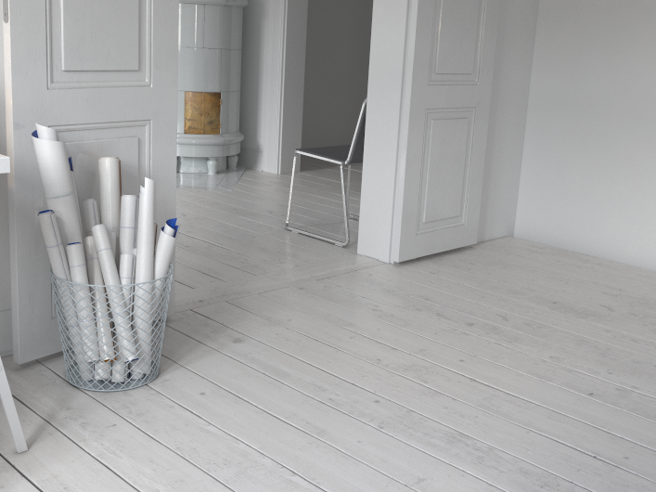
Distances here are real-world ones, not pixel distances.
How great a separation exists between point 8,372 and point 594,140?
10.5 ft

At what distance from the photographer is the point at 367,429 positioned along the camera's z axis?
2.38 meters

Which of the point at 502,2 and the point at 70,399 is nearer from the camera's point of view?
the point at 70,399

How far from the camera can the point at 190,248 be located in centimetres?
418

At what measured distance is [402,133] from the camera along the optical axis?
155 inches

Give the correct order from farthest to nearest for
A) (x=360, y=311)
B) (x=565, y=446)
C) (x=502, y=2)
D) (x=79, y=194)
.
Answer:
(x=502, y=2) > (x=360, y=311) > (x=79, y=194) > (x=565, y=446)

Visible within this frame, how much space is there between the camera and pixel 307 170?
6.71 metres

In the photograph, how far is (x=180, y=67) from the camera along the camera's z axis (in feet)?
19.6

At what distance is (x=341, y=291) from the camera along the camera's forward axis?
11.9 ft

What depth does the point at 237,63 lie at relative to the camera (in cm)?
622

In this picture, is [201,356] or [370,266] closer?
[201,356]

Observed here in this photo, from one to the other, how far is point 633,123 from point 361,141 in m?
1.42

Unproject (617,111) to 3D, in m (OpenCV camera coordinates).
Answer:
(1.53, -0.71, 4.32)

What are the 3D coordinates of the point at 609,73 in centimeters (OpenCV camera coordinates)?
(149, -91, 432)

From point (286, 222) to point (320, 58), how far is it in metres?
3.35

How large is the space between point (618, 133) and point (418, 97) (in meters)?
1.21

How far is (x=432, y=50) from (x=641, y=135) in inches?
48.8

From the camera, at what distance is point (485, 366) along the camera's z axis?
288 centimetres

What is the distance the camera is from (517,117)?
465cm

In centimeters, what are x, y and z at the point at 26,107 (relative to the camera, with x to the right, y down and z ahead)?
(-90, -42, 245)

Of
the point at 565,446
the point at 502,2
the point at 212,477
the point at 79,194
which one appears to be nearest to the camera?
the point at 212,477

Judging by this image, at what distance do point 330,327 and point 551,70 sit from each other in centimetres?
226

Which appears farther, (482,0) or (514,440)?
(482,0)
